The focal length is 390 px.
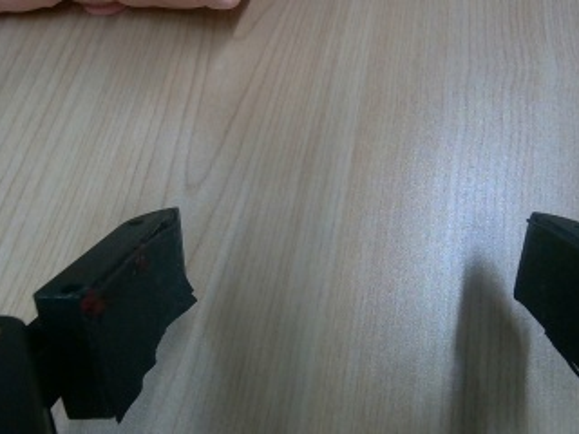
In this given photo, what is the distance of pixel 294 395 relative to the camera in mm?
99

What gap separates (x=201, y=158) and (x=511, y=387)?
108mm

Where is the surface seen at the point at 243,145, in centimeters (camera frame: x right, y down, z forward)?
(-1.4, -2.3, 12.6)

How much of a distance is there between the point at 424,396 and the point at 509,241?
0.160ft

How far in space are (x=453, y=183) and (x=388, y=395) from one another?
62mm

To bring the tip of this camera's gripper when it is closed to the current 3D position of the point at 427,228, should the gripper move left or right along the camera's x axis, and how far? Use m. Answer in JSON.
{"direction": "right", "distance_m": 0.023}

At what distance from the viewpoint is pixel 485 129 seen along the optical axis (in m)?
0.120

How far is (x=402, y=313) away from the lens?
0.103 meters

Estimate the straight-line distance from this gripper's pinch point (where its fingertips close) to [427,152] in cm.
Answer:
3.8

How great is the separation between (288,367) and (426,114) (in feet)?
0.286

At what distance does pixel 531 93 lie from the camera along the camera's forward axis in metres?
0.122

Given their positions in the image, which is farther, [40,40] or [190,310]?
[40,40]

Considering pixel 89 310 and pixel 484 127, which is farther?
pixel 484 127

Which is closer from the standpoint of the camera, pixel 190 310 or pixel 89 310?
pixel 89 310

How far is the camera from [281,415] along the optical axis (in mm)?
98

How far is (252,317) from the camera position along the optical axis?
107 millimetres

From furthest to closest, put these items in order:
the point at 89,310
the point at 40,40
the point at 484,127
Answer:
the point at 40,40 > the point at 484,127 > the point at 89,310

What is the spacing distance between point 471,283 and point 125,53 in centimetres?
13.9

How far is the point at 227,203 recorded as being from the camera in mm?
120

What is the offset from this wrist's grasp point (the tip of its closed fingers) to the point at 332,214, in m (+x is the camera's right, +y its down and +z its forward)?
(-0.004, -0.008, 0.002)

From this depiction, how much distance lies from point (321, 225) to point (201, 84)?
0.215 feet

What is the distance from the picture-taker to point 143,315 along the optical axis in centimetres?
7.8

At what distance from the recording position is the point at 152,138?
0.428ft

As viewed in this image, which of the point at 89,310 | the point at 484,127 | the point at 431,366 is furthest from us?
the point at 484,127

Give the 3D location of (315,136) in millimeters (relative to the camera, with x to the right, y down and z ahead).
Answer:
(8, -26, 125)

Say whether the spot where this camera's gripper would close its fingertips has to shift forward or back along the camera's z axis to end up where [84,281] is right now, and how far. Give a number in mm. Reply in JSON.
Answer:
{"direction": "back", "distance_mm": 47}

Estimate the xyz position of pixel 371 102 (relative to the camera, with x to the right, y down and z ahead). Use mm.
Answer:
(27, -38, 127)
